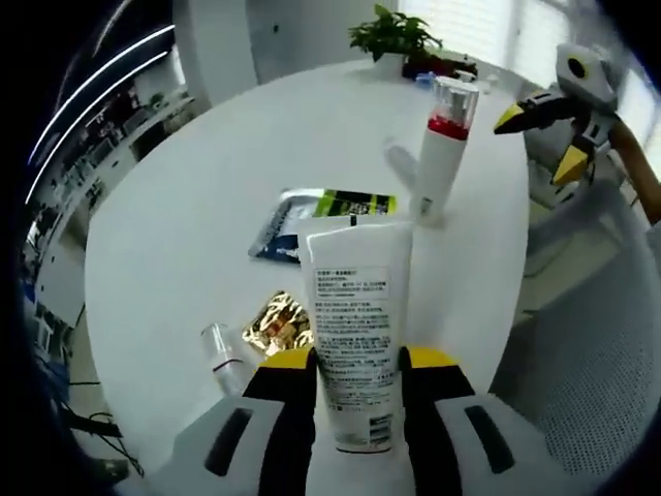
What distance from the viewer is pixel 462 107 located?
0.434 feet

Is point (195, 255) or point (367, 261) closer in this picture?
point (367, 261)

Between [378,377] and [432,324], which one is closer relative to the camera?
[378,377]

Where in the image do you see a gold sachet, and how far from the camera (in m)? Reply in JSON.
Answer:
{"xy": [277, 324], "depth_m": 0.193}

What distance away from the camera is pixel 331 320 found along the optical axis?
0.093 metres

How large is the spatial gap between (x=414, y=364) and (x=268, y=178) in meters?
0.326

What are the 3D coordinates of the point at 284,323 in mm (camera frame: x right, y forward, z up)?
(-64, 194, -66)

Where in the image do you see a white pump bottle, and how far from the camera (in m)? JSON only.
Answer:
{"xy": [440, 153], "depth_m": 0.169}

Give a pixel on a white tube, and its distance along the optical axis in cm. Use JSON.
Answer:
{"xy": [354, 320], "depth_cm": 9.2}

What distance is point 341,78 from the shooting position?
71.3cm

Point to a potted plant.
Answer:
(392, 33)

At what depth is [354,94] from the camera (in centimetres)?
54.3

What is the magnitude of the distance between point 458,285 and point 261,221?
0.246 m

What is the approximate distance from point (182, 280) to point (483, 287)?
36.5cm

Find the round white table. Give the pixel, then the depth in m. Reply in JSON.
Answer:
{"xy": [186, 196], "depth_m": 0.309}

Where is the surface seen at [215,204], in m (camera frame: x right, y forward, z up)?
(-0.216, 0.289, 0.080)

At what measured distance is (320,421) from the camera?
146 mm

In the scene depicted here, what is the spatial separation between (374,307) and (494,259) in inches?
8.34

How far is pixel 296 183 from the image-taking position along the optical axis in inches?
11.85

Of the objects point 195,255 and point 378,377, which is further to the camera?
point 195,255

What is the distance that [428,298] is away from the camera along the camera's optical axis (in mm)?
206

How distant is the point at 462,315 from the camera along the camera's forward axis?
7.62 inches
